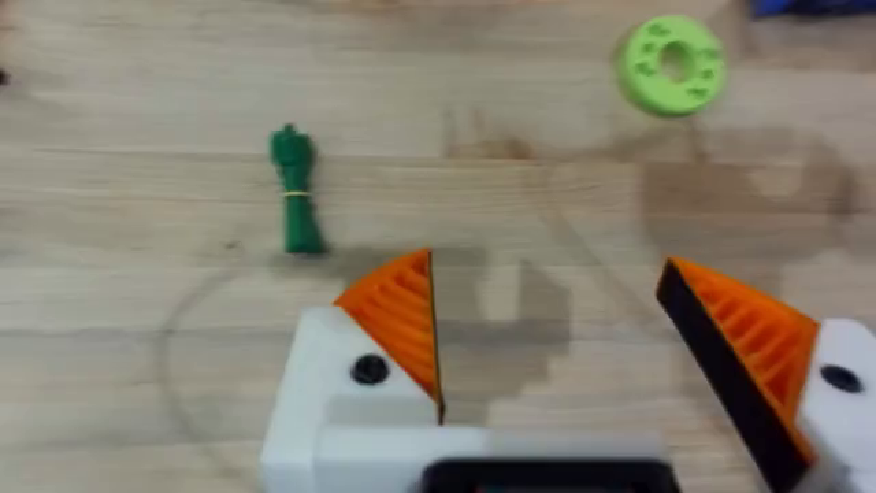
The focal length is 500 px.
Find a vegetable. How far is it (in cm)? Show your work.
Position in the image: (296, 206)
Endpoints: (289, 123), (305, 254)
Apparent span = sqrt((305 - 289)^2 + (254 - 123)^2) = 132 px
Actual span ≈ 10.2 cm
Depth = focal length * actual span / apparent span = 500 * 10.2 / 132 = 38.6 cm
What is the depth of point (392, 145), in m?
0.419
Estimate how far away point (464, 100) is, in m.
0.430
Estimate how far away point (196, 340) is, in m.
0.391
